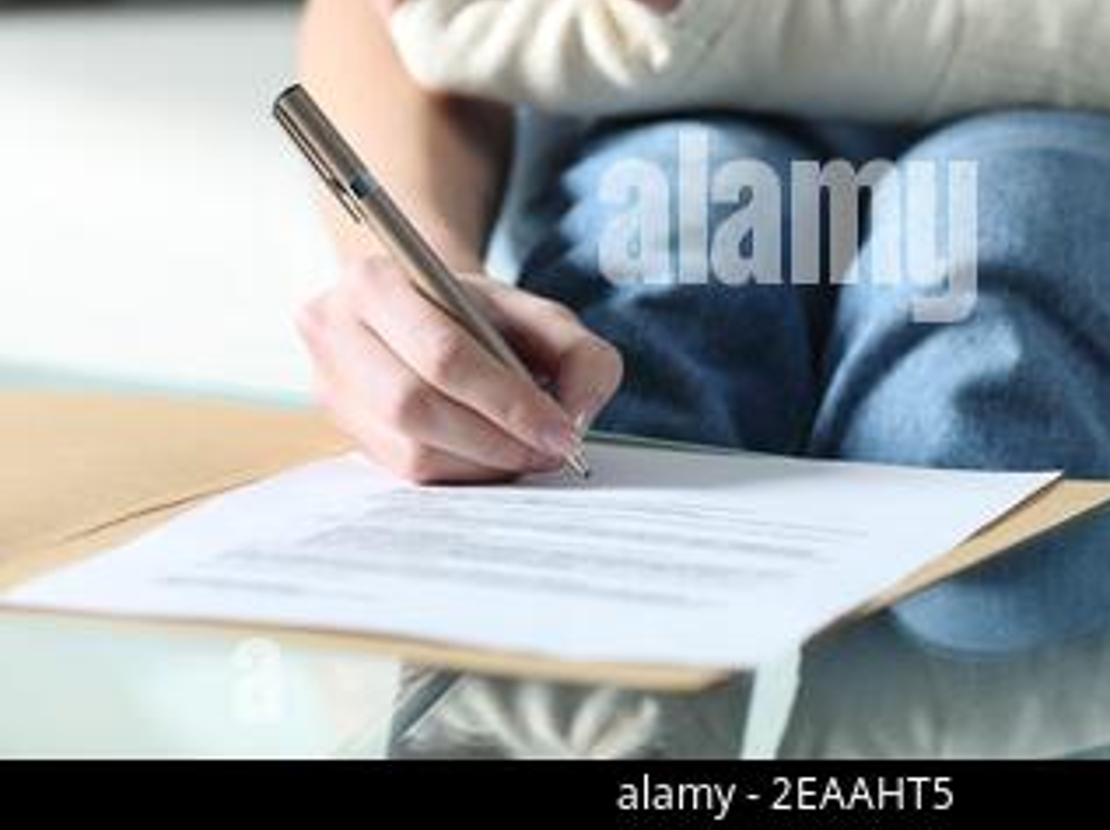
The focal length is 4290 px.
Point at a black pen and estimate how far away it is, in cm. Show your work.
Position in the image: (393, 229)
Endpoints: (281, 96), (590, 474)
Span in the image = sqrt((590 - 281)^2 + (474 - 96)^2) = 488 px
Physical span ≈ 12.9 cm
Depth = focal length * physical span / span in the image = 4290 * 12.9 / 488 = 113.4 cm
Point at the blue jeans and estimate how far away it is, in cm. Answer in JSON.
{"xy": [1052, 313], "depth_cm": 123.0}
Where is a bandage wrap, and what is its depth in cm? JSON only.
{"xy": [912, 29], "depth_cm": 132.8}
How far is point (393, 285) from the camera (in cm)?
116.1
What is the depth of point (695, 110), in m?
1.364
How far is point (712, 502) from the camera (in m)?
1.101
